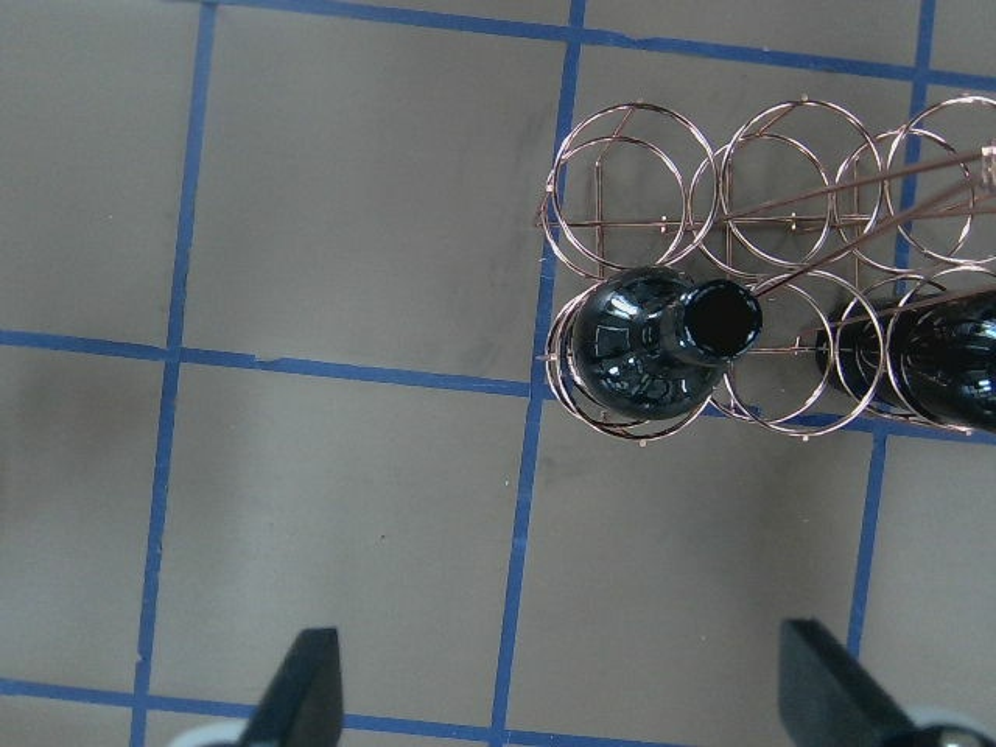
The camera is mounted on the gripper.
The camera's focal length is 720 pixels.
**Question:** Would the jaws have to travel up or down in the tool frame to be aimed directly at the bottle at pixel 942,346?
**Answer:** up

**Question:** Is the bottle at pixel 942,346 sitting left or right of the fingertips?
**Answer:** right

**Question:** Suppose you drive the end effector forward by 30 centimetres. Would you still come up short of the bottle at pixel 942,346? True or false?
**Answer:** false

